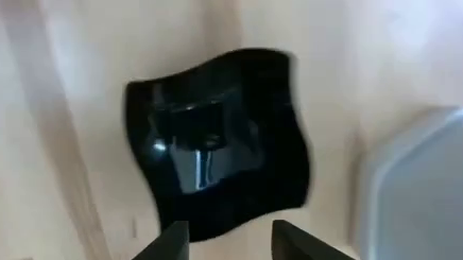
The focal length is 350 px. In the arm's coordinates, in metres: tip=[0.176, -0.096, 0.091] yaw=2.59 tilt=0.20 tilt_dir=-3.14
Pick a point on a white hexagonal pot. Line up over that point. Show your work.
White hexagonal pot: at (447, 204)
Where the gripper would land: (199, 178)
Error right in the picture ~ 0.118 m
Error up in the picture ~ -0.008 m
Picture right, in the arm's axes = (cos(yaw), sin(yaw)) = (cos(2.59), sin(2.59)) = (-0.852, 0.524)
Picture up, in the arm's axes = (-sin(yaw), cos(yaw)) = (-0.524, -0.852)
Move = error right * picture right + error up * picture up = 0.118 * (-0.852, 0.524) + (-0.008) * (-0.524, -0.852) = (-0.096, 0.069) m
Goal = tip + move = (0.176, -0.096) + (-0.096, 0.069) = (0.080, -0.027) m
Length of the move = sqrt((-0.096)**2 + 0.069**2) = 0.118 m
Already lined up (within 0.02 m)? 0.118 >= 0.02, so no
